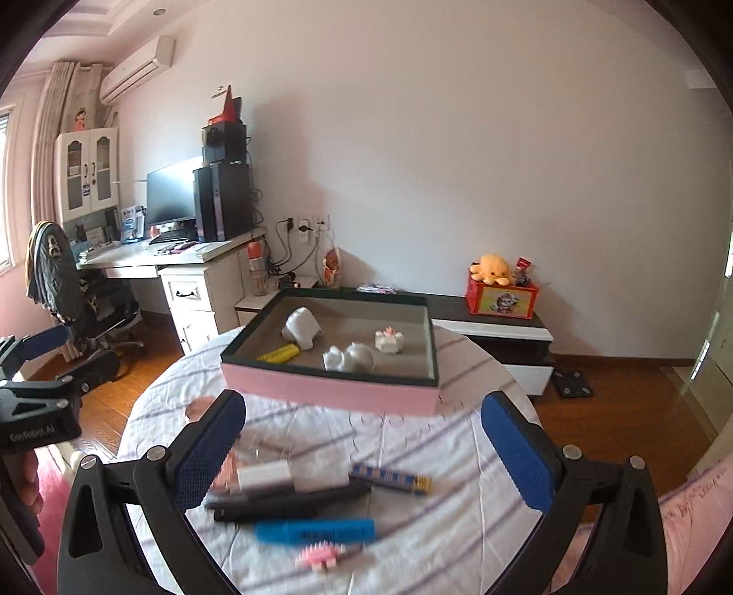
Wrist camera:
The silver ball @ (x=361, y=356) is it farther from camera than the blue-yellow stick @ (x=394, y=478)? -> Yep
How far away from the viewer does point (x=375, y=184) sit? -> 1.280 meters
What's the camera depth reading for point (x=183, y=275)? -> 1.034 meters
I'm wondering how far the blue highlighter @ (x=316, y=532) is from the small brick toy @ (x=389, y=341). -> 0.297 meters
Compute the depth of point (x=256, y=143) in camera coordinates. -> 1.260 meters
Distance between point (x=183, y=275) and the silver ball @ (x=361, y=356) please -> 1.033 meters
Please tell me the depth of the pink box @ (x=330, y=388) as seen from the camera. -> 0.329 meters
Compare the depth of the low dark cabinet @ (x=495, y=321) and the blue highlighter @ (x=316, y=532). Which is farther? -> The low dark cabinet
